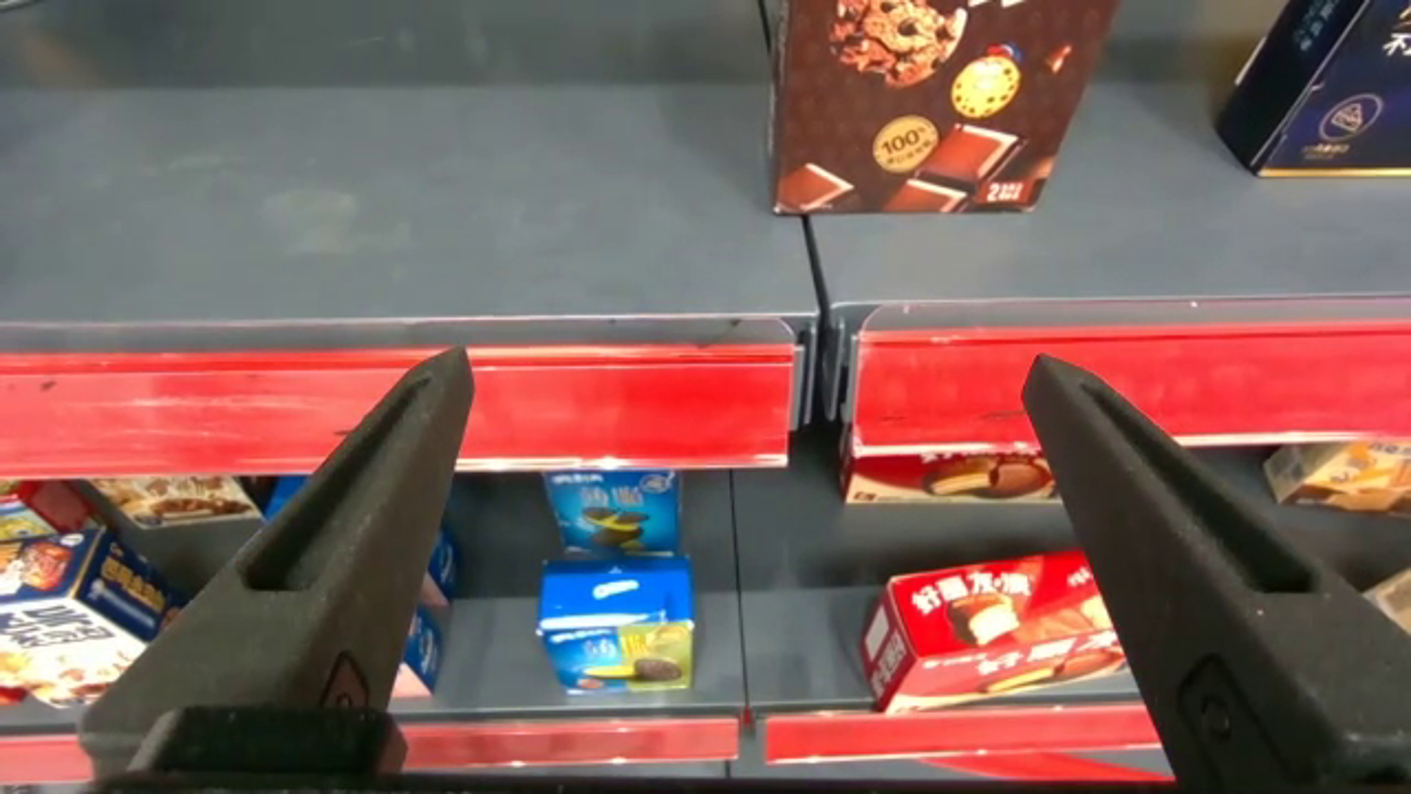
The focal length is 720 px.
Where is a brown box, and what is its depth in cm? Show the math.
Position in the image: (929, 87)
Edges: (774, 106), (1074, 106)
Apparent size = 1074 - 774 = 300 px
Real size ≈ 9.0 cm
Depth = focal length * real size / apparent size = 720 * 9.0 / 300 = 21.6 cm
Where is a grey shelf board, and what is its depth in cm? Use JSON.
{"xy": [360, 164], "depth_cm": 26.5}
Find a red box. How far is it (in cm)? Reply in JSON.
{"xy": [986, 629], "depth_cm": 47.8}
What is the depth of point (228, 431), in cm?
22.7
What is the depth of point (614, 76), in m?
0.303
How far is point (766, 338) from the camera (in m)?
0.219
